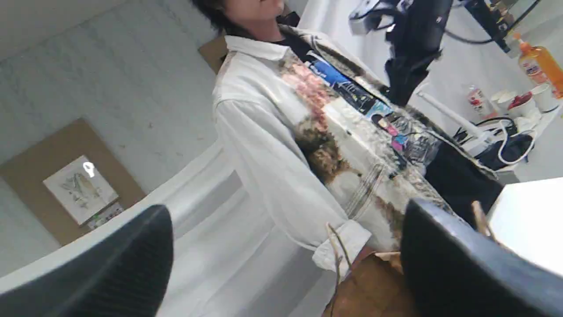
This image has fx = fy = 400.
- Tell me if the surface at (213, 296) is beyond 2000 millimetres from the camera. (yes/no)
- no
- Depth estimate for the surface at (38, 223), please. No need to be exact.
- 305 centimetres
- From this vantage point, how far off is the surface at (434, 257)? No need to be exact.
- 10 centimetres
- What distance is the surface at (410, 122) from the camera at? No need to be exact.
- 86 centimetres
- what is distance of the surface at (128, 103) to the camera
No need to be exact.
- 333 centimetres
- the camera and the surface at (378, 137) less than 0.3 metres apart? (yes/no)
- no
